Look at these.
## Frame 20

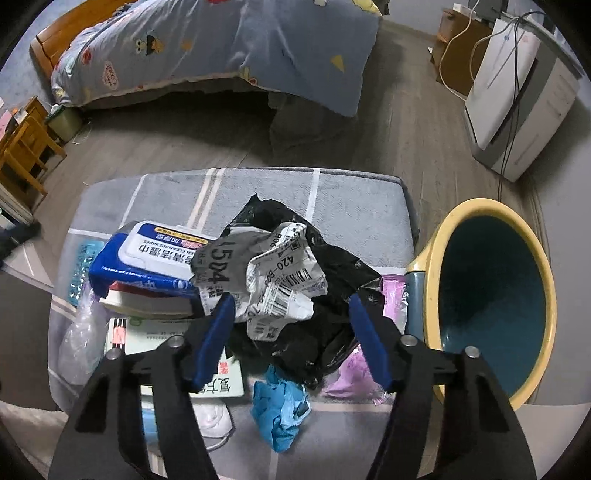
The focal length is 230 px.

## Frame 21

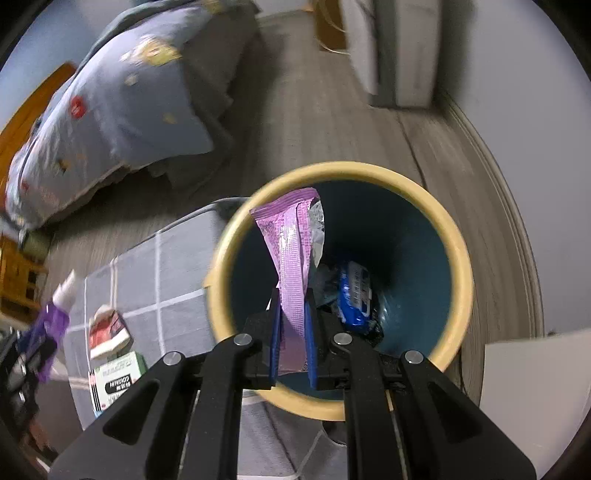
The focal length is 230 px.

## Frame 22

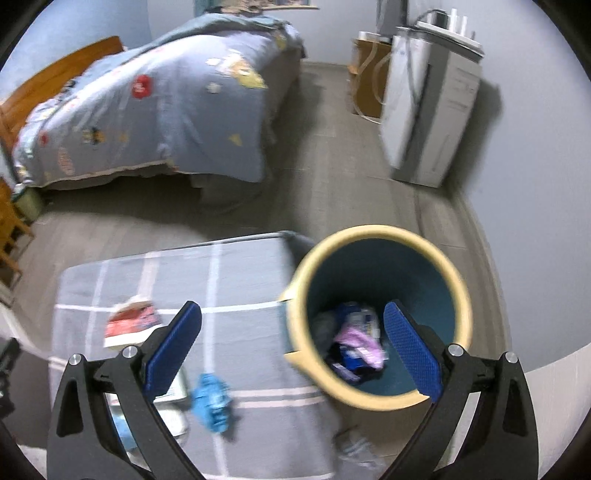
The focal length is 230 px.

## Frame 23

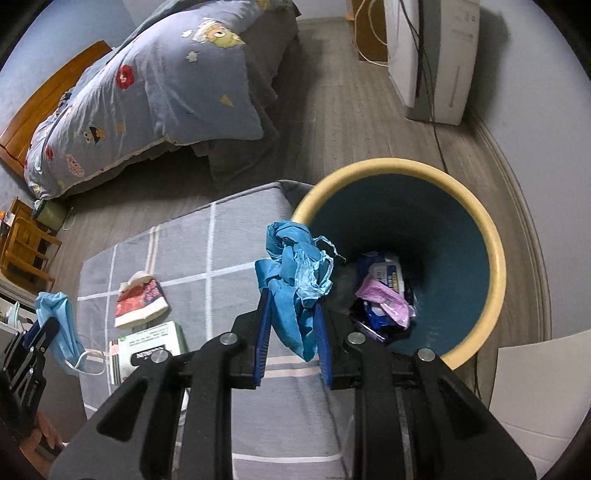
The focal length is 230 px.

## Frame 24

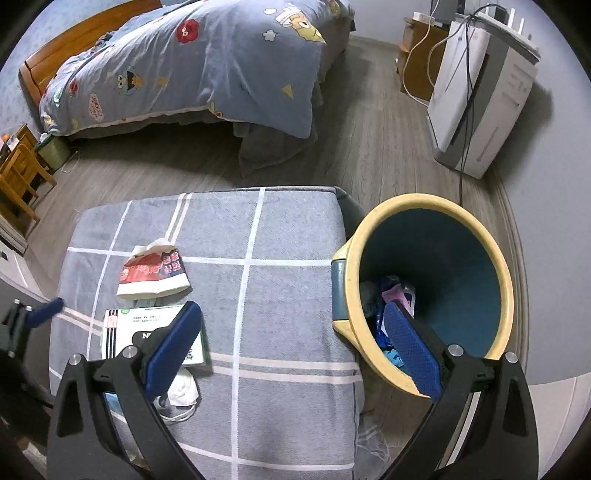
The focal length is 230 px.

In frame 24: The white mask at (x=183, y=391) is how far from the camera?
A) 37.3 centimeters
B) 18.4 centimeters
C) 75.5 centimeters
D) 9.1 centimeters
B
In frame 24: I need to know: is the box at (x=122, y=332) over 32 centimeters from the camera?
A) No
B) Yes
A
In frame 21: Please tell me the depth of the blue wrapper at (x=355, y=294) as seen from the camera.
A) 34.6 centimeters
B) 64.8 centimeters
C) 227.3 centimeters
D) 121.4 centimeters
A
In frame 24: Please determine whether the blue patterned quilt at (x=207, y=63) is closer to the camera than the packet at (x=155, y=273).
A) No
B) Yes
A
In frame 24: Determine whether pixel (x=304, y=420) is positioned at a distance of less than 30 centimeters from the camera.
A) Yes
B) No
A
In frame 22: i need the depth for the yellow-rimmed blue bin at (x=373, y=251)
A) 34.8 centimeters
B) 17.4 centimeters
A
